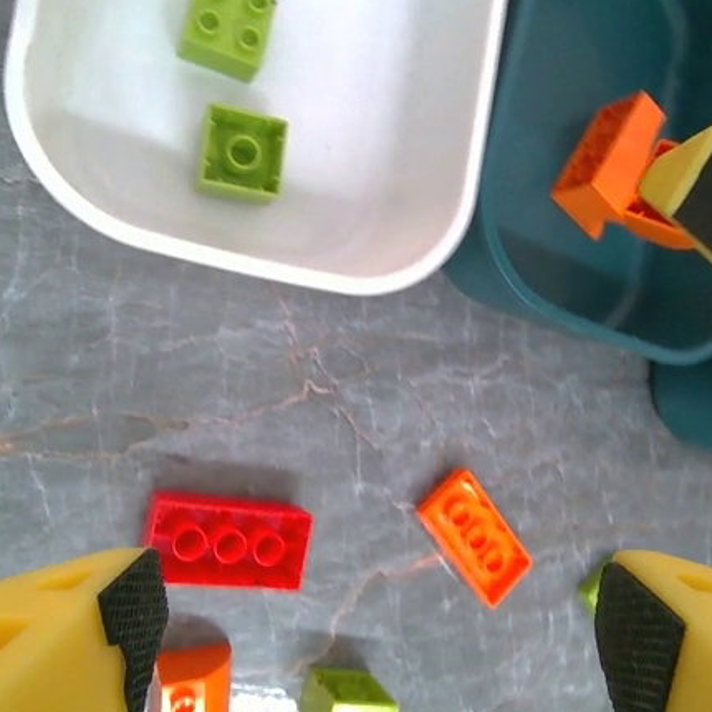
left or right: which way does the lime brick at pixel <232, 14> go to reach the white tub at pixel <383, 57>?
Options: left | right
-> right
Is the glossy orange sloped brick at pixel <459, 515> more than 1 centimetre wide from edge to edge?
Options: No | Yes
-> Yes
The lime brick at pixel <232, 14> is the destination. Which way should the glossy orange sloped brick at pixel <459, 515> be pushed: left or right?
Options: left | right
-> left
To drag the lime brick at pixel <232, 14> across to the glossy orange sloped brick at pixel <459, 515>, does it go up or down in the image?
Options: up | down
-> down
